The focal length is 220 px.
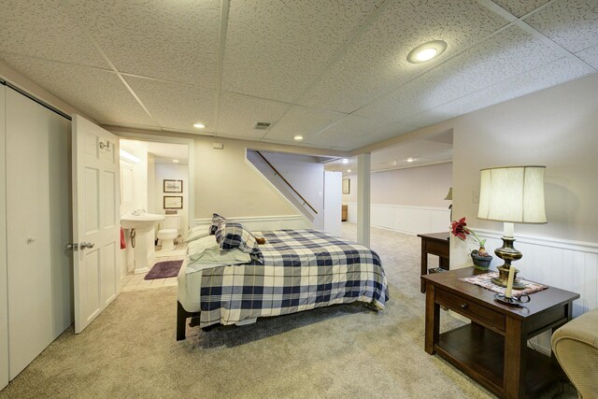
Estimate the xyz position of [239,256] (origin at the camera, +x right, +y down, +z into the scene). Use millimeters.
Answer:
(-532, 511, 1992)

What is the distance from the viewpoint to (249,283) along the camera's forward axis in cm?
195

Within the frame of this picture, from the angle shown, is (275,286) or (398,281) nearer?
(275,286)

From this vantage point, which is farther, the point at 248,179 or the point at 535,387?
the point at 248,179

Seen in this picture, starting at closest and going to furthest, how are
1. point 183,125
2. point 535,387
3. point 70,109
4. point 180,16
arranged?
point 180,16 → point 535,387 → point 70,109 → point 183,125

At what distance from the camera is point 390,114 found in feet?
7.91

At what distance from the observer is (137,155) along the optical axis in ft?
13.3

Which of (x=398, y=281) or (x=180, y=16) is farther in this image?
(x=398, y=281)

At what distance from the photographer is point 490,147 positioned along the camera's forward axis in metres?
2.11

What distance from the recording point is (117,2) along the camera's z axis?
1.00 m

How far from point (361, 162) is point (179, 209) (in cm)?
455

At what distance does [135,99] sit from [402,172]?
24.1 ft

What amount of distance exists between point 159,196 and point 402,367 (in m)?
5.82

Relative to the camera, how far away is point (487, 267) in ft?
6.47

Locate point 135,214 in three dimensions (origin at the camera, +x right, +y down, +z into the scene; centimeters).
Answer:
(-272, 25, 368)

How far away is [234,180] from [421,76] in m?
2.79

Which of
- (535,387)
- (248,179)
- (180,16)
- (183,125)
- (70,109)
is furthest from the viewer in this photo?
(248,179)

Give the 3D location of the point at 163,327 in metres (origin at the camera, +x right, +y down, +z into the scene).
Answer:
(-1.30, 1.23, 2.13)

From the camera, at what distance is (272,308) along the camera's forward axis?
2006 millimetres

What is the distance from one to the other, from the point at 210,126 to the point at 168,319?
7.38 feet

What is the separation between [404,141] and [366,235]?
1824mm

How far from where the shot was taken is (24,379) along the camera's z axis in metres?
1.50

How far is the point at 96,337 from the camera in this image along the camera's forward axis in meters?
1.96
